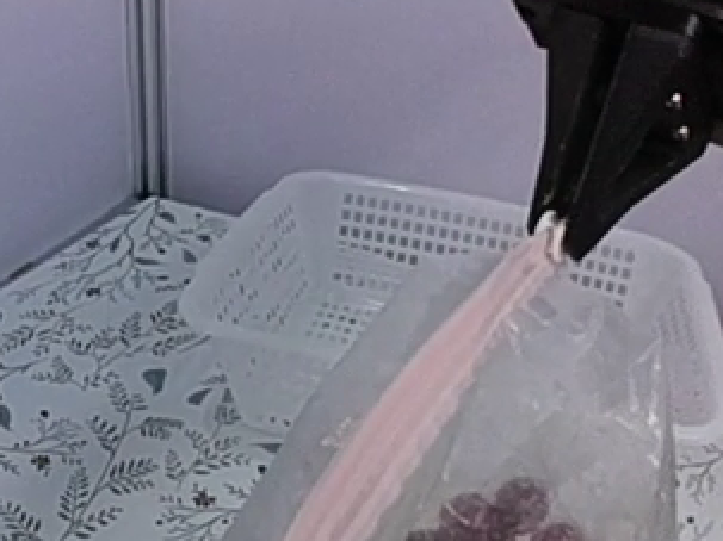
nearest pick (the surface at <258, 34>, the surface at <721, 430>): surface at <721, 430>
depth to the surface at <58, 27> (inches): 27.9
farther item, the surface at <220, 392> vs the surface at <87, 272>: surface at <87, 272>
